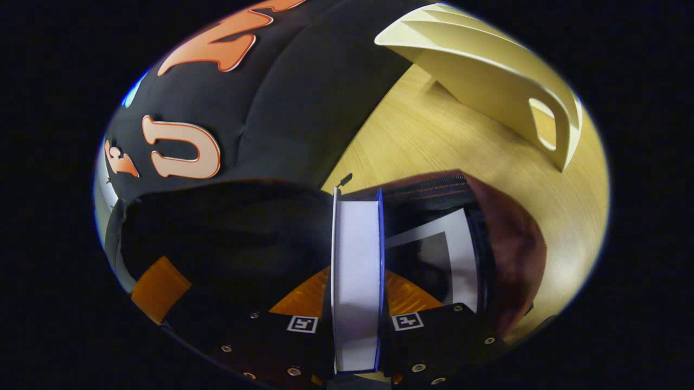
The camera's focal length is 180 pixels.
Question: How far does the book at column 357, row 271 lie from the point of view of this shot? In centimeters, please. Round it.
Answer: 10 centimetres

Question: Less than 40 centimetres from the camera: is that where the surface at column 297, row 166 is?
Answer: No

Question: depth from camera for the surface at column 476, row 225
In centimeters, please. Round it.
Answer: 14 centimetres

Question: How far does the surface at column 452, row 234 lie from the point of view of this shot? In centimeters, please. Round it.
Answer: 16 centimetres

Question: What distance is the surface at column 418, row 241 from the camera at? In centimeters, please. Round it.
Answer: 19 centimetres

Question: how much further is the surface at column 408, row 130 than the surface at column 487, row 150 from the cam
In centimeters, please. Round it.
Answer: 14 centimetres

